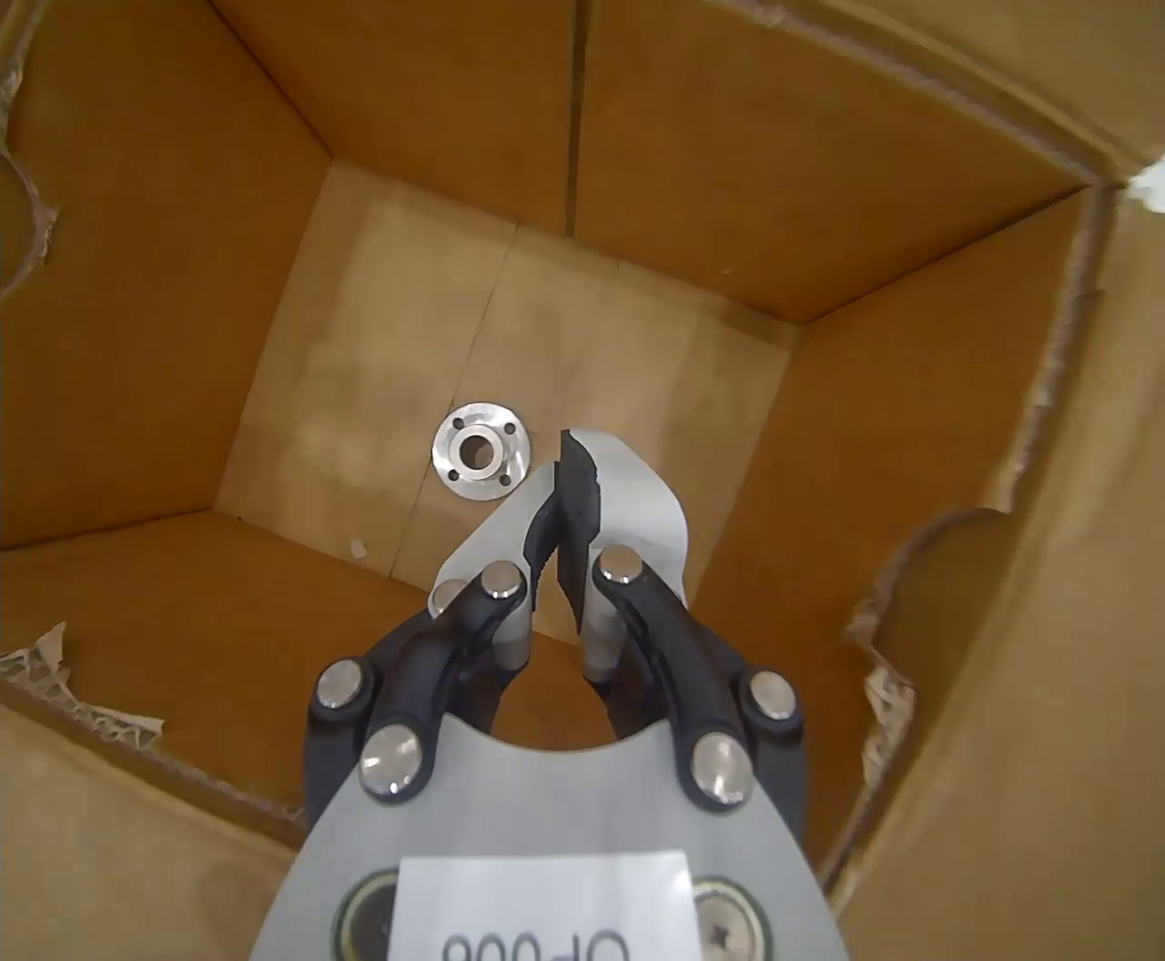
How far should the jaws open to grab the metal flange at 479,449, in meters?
around 0.055 meters

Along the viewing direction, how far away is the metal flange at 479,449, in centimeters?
around 24.6 centimeters

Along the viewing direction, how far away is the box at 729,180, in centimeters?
around 15.2 centimeters

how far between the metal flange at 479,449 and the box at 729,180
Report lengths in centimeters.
around 17.1 centimeters

